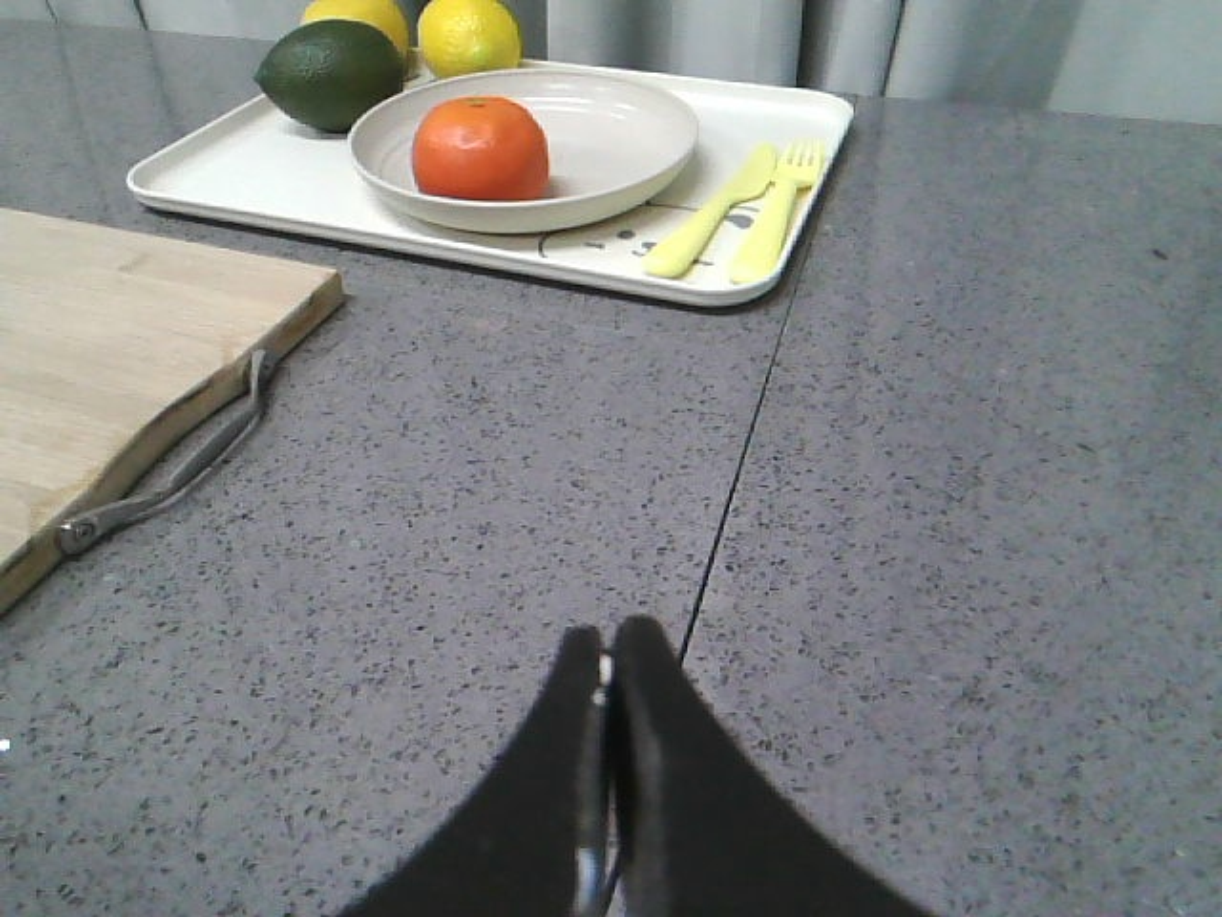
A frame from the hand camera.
Input: width check, the orange vs 5 centimetres: is it wider
Reply YES or NO.
Output: YES
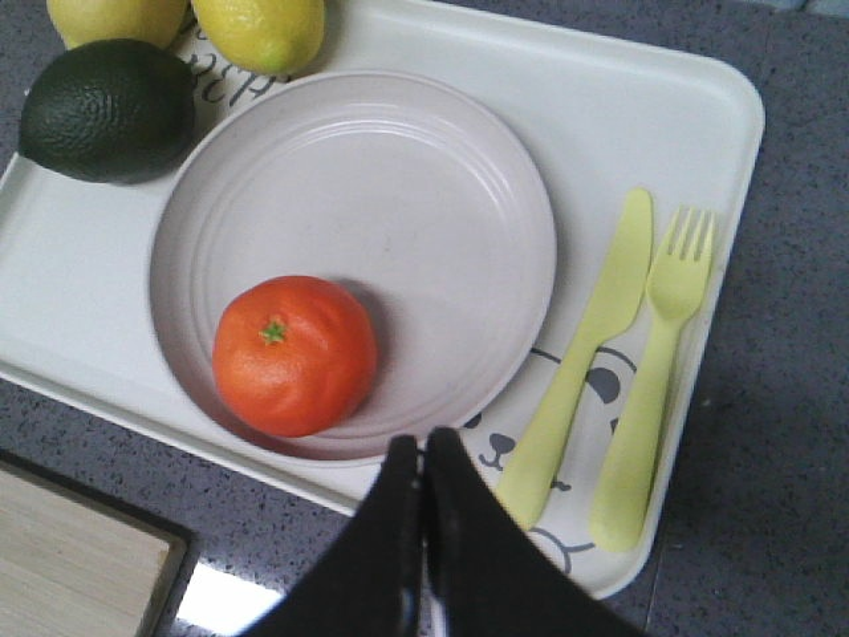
Input: width check, the plate vs 50 centimetres: is it wider
Reply YES or NO.
Output: NO
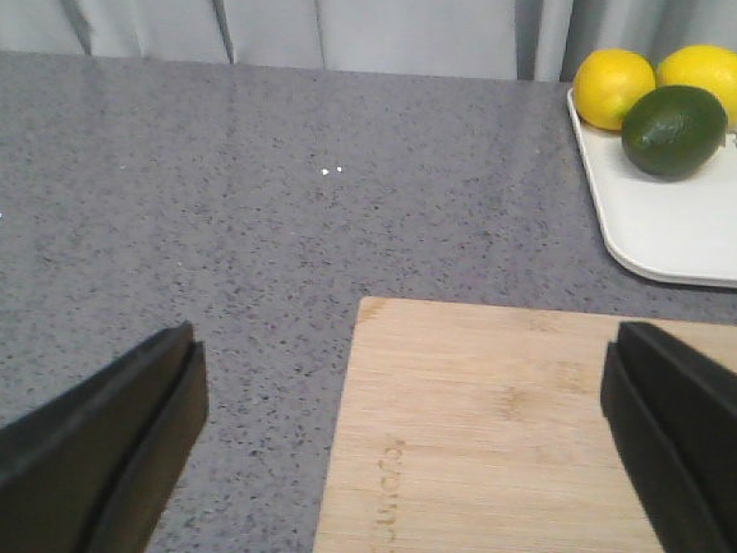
Input: width check, the dark green lime vs 12 centimetres: is it wider
Reply YES or NO.
Output: NO
